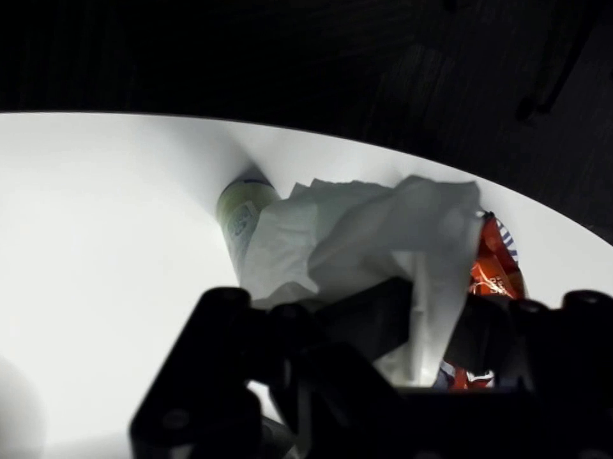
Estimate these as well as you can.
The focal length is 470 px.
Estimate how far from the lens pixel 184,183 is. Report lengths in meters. 0.350m
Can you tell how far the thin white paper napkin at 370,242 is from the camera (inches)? 6.0in
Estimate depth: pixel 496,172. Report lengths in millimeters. 1425mm
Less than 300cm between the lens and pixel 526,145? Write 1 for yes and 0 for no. 1
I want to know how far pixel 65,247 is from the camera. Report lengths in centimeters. 34.1cm
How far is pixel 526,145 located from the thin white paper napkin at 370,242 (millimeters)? 1447mm
